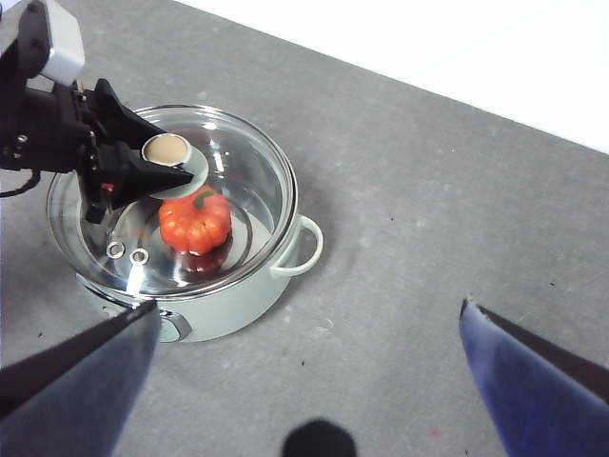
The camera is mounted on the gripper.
**Question:** Measured only along the gripper's pointing direction, how far away from the fingertips is the pumpkin located at [195, 222]?
A) 6.0in
B) 12.2in
**Answer:** B

**Question:** My fingers vs the pumpkin located at [195, 222]: how far apart, left to right?
A) right 4.8in
B) left 4.8in
**Answer:** B

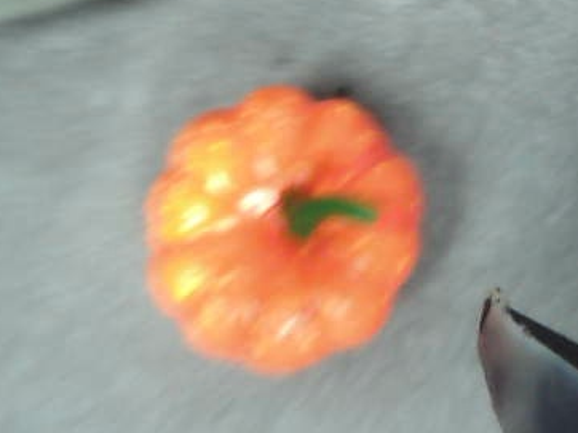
**Question:** Measured only along the gripper's pointing direction, how far away from the fingertips is the pumpkin located at [283, 226]?
A) 1.7in
B) 3.5in
C) 2.4in
D) 1.2in
**Answer:** C

**Question:** My fingers vs the pumpkin located at [283, 226]: how far apart, left to right? I need it in inches.
**Answer:** right 0.6in

